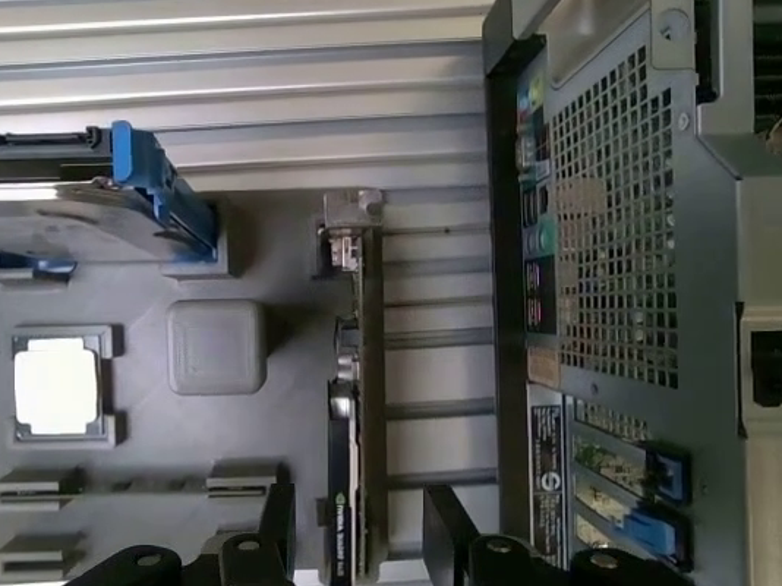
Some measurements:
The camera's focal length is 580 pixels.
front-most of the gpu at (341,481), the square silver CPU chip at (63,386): The gpu
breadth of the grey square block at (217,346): 0.030 m
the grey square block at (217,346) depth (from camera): 0.171 m
